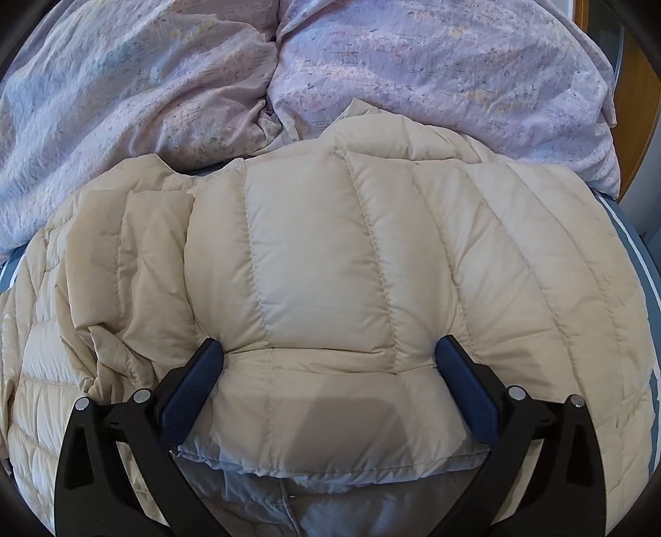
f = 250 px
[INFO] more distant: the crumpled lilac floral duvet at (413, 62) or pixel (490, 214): crumpled lilac floral duvet at (413, 62)
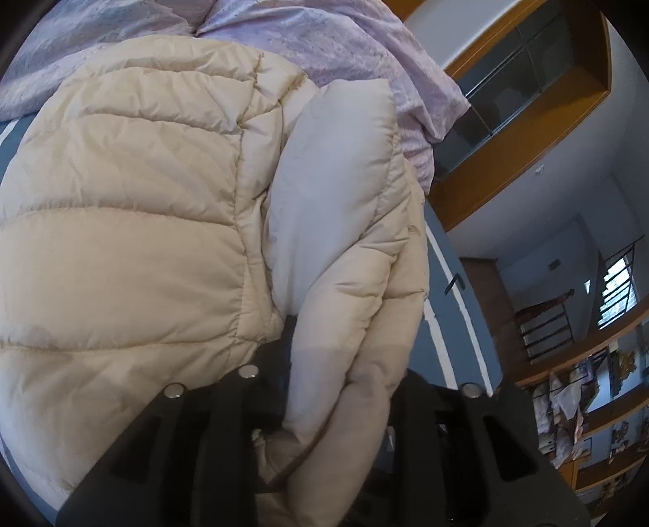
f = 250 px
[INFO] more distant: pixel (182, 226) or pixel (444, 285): pixel (444, 285)
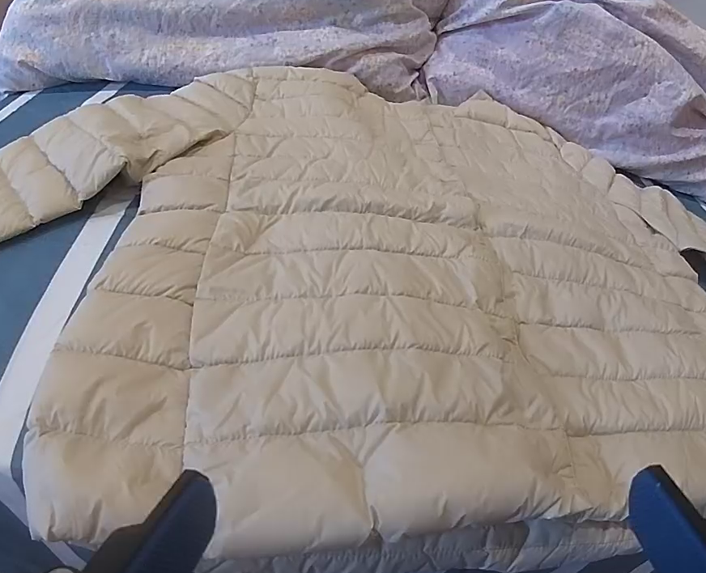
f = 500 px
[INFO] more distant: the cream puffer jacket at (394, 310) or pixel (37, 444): cream puffer jacket at (394, 310)
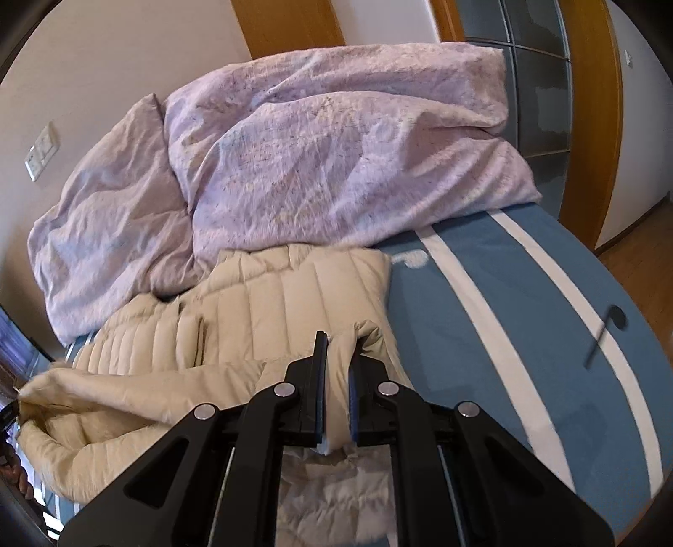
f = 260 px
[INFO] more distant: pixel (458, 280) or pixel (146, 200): pixel (146, 200)
